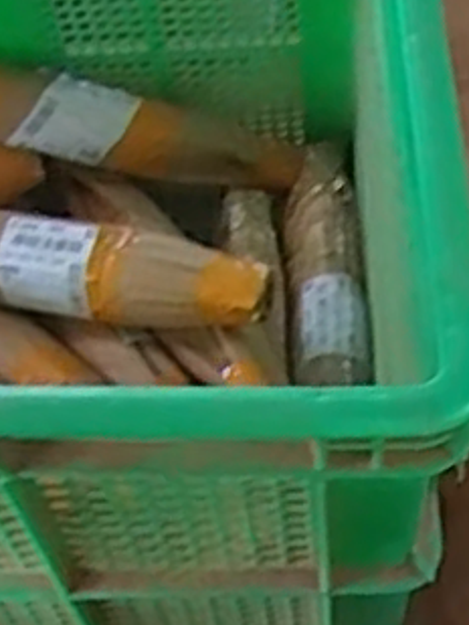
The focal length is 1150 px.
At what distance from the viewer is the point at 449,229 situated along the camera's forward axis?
47.5 centimetres

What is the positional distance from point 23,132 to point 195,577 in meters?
0.50

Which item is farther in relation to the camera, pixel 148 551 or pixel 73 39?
pixel 73 39

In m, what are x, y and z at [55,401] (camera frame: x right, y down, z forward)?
(-0.070, 0.035, 0.461)

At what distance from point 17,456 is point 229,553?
0.16 m

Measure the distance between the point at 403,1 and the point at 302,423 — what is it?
0.756 feet

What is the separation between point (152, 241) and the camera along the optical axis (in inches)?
35.43

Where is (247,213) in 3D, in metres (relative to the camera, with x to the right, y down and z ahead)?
(0.012, -0.087, 1.000)

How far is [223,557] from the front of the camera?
23.60 inches

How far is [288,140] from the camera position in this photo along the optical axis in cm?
106.3

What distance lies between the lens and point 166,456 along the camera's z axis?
480 mm

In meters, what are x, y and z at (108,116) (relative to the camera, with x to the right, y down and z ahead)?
(-0.110, -0.172, 1.006)

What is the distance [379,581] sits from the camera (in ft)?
1.97

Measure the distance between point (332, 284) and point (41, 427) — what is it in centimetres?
52.0

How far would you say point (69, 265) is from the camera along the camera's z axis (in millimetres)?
881

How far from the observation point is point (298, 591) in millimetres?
612

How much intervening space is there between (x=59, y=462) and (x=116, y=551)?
11.8 cm

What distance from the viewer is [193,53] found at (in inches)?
39.22

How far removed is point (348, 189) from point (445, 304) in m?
0.54

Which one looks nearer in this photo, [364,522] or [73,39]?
[364,522]
